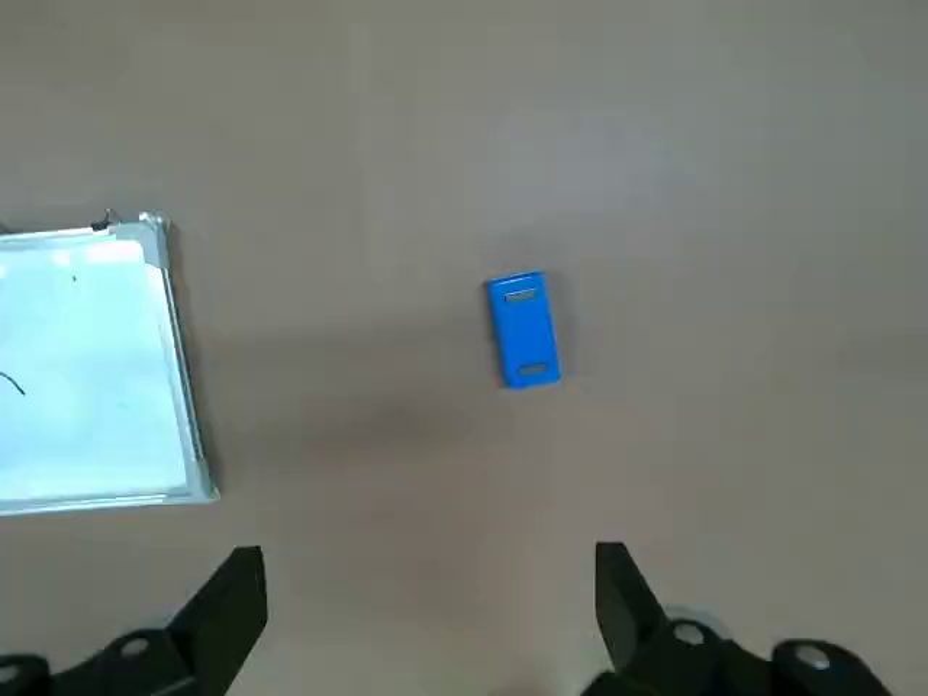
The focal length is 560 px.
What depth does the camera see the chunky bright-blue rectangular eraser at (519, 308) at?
Approx. 21.0 in.
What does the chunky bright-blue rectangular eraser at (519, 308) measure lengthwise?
Approx. 4.2 in.
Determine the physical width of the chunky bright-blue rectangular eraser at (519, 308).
Approx. 2.2 in.
